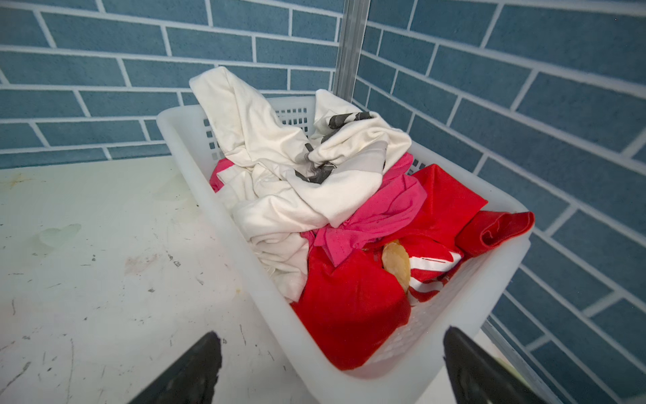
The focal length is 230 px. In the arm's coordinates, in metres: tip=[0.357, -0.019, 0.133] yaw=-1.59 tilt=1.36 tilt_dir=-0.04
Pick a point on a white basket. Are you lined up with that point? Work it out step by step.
White basket: pixel (384, 384)
Going straight down, the gripper lands at: (321, 358)
Error right in the picture ≈ 0.029 m
Error up in the picture ≈ -0.008 m
Picture right, in the arm's axes = (cos(yaw), sin(yaw)) = (cos(-1.59), sin(-1.59)) = (-0.019, -1.000)
Picture up, in the arm's axes = (-sin(yaw), cos(yaw)) = (1.000, -0.019)
Move = error right × picture right + error up × picture up = 0.029 × (-0.019, -1.000) + (-0.008) × (1.000, -0.019) = (-0.009, -0.029) m
Target = tip + move = (0.357, -0.019) + (-0.009, -0.029) = (0.348, -0.048) m
Distance to move = √((-0.009)² + (-0.029)²) = 0.030 m
Lined up (within 0.02 m)? 0.030 ≥ 0.02, so no
